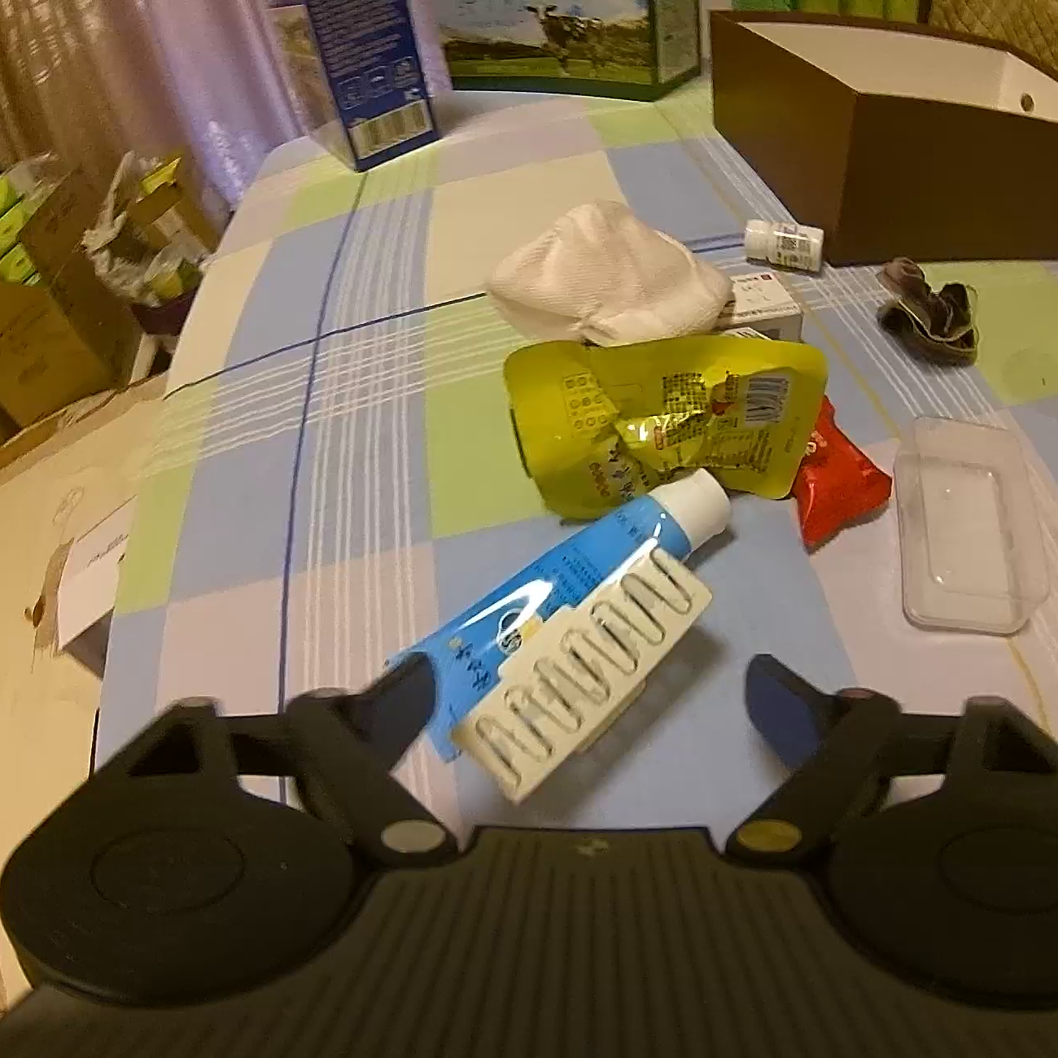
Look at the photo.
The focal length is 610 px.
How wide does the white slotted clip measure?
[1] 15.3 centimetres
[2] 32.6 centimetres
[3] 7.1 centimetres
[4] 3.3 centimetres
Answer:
[4] 3.3 centimetres
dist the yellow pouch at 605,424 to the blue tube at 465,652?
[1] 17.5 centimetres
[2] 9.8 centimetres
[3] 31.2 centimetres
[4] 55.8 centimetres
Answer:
[2] 9.8 centimetres
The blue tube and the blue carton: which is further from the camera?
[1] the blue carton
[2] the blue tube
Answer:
[1] the blue carton
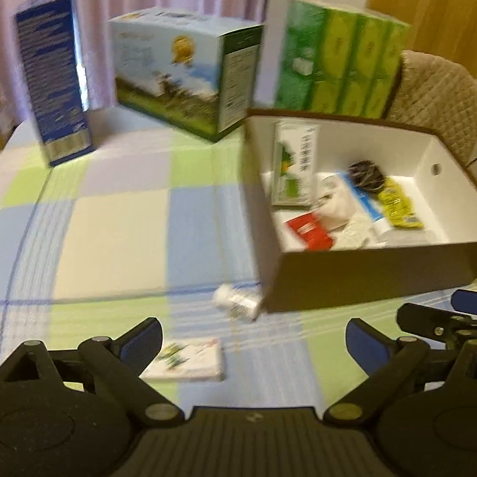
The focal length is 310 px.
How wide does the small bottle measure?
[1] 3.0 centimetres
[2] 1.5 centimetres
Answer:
[1] 3.0 centimetres
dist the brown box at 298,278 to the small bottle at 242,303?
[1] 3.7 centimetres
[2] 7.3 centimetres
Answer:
[2] 7.3 centimetres
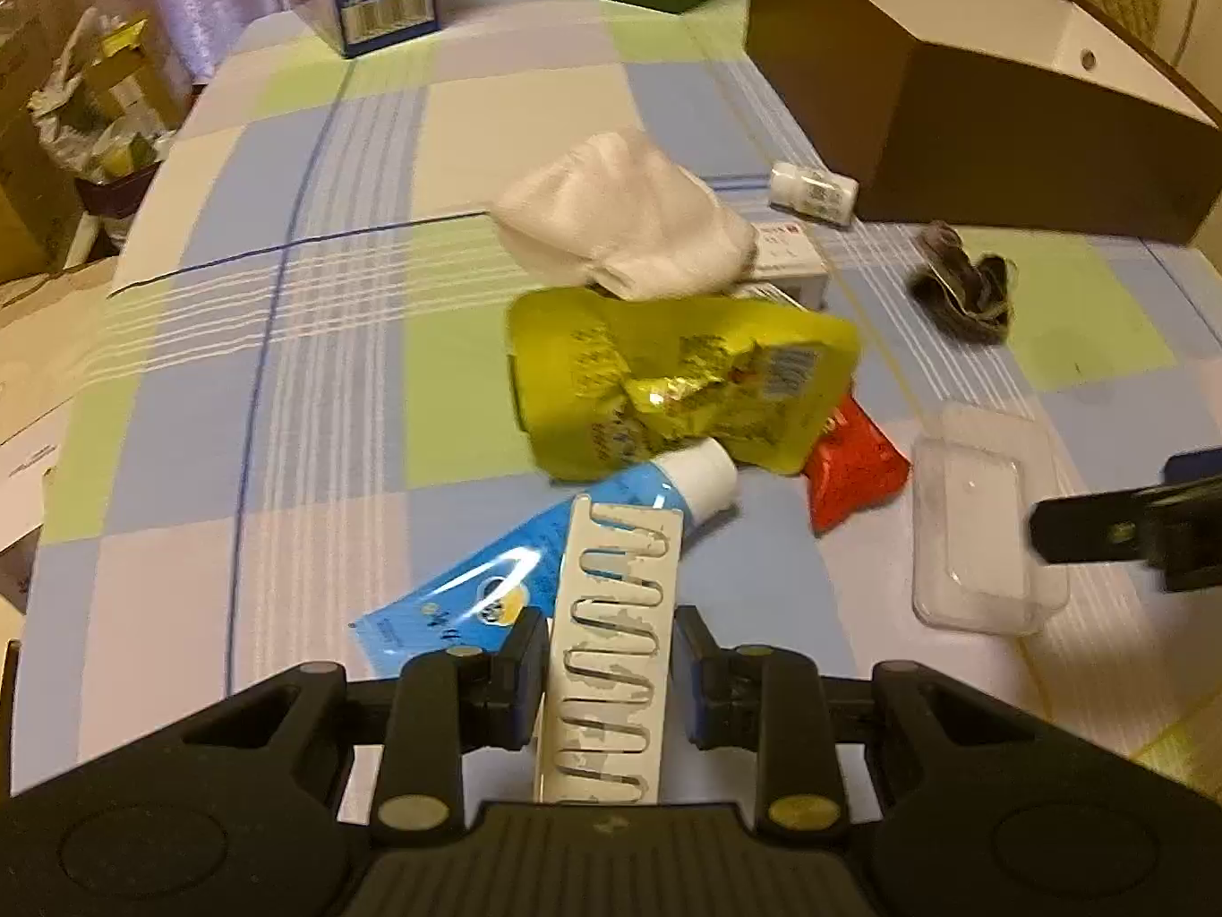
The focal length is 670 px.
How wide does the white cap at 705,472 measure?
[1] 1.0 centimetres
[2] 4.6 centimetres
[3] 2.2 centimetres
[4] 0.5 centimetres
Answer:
[3] 2.2 centimetres
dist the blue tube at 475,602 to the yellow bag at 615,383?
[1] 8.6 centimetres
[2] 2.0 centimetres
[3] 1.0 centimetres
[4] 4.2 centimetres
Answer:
[1] 8.6 centimetres
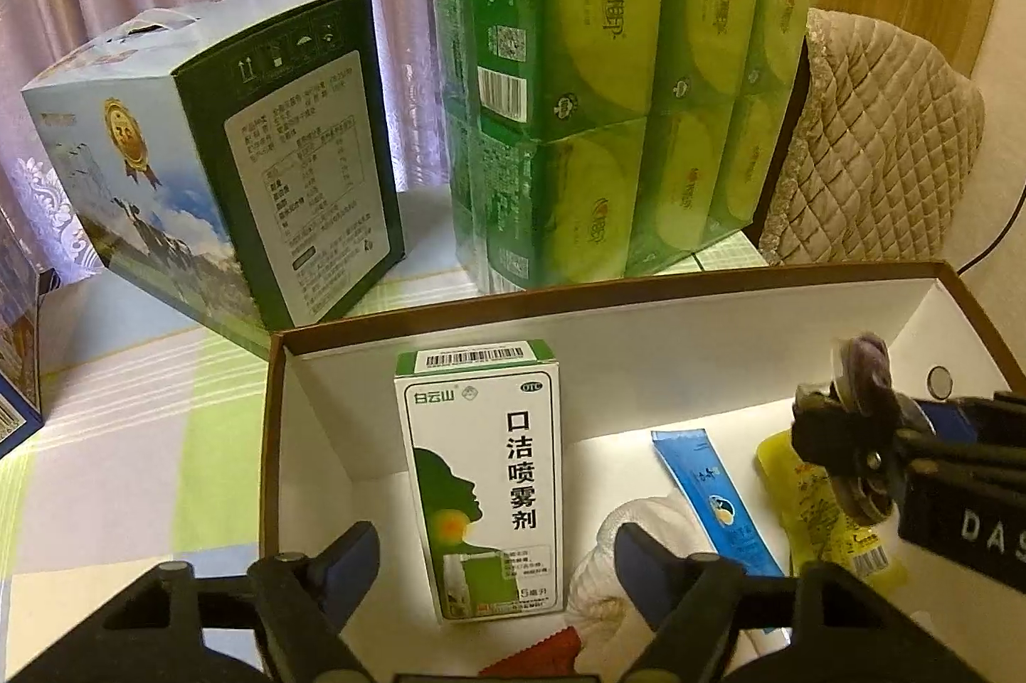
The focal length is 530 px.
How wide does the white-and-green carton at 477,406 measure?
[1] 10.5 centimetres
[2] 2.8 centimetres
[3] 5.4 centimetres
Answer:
[3] 5.4 centimetres
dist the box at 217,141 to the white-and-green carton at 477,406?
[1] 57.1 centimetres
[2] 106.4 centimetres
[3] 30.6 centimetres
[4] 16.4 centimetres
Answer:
[4] 16.4 centimetres
